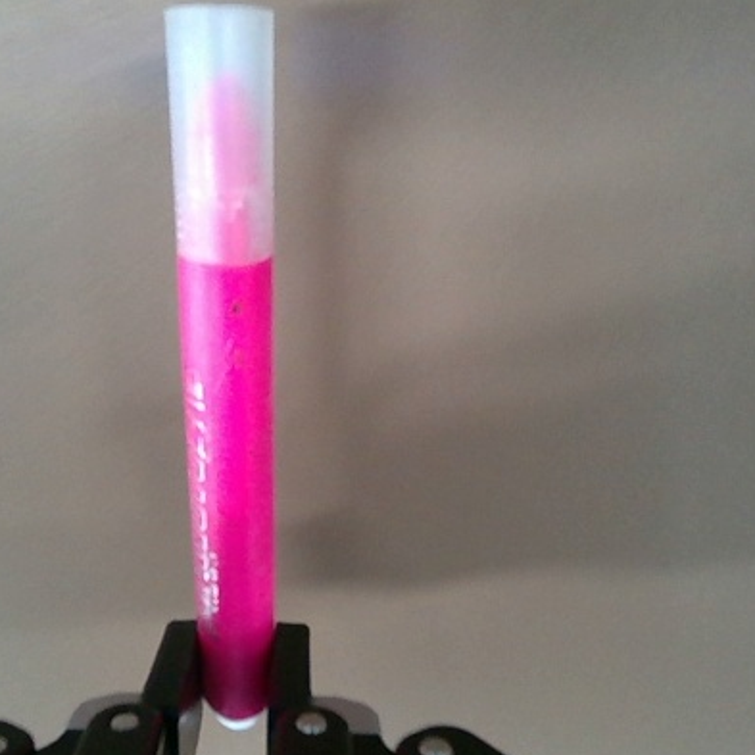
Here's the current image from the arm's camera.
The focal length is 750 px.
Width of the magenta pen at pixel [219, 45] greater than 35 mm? no
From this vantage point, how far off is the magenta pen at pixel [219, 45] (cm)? 10.0 cm
